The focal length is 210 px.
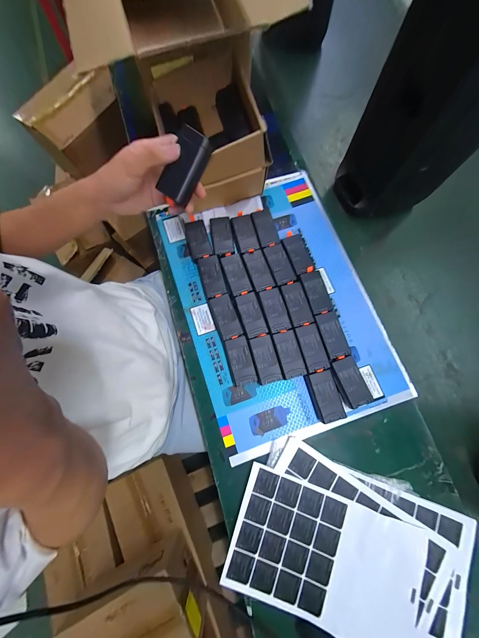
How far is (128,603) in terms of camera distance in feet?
1.930

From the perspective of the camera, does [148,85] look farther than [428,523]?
Yes

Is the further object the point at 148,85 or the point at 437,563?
the point at 148,85

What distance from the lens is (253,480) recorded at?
1.198ft

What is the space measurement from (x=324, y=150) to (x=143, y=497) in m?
1.251

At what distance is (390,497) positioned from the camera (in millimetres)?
357

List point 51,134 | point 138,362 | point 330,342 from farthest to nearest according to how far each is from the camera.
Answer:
point 51,134
point 330,342
point 138,362

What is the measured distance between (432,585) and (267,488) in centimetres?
28.8

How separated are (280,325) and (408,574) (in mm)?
442

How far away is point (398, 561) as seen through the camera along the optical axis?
33.6 centimetres

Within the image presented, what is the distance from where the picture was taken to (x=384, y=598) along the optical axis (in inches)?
12.97

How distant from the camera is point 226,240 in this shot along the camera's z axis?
0.445m

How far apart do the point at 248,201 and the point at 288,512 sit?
0.617m

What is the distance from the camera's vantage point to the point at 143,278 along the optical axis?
56.7 cm

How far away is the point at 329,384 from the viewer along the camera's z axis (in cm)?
38.1

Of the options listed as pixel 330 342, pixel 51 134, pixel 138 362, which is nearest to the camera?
pixel 138 362

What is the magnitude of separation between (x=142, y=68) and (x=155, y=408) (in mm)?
642

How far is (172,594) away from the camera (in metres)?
0.583

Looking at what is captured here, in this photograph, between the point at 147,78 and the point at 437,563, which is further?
the point at 147,78

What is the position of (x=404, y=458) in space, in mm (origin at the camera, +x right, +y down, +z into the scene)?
(297, 250, 376)

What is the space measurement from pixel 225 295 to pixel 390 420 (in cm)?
38.8

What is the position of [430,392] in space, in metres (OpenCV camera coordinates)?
(0.374, 0.143, 0.411)

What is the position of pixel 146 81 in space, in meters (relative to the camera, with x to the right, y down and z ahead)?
(-0.181, -0.463, 0.409)
